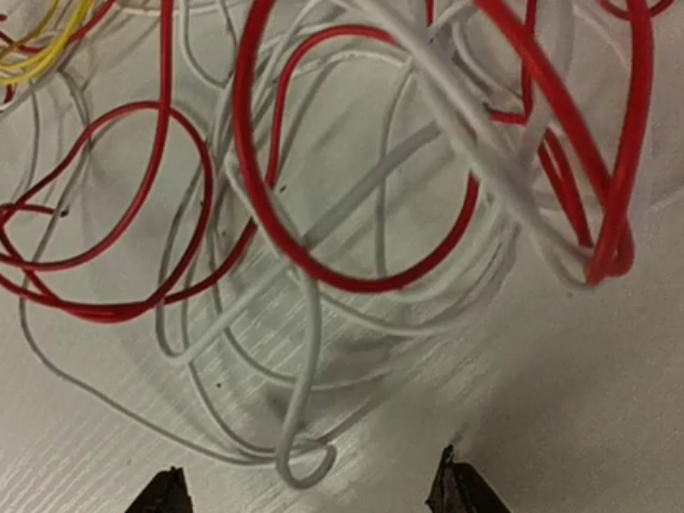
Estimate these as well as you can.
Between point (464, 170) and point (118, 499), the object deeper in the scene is point (118, 499).
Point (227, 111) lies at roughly 11.6cm from the camera.
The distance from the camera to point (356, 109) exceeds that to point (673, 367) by 2.1cm.
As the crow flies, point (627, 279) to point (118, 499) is 13.4cm.
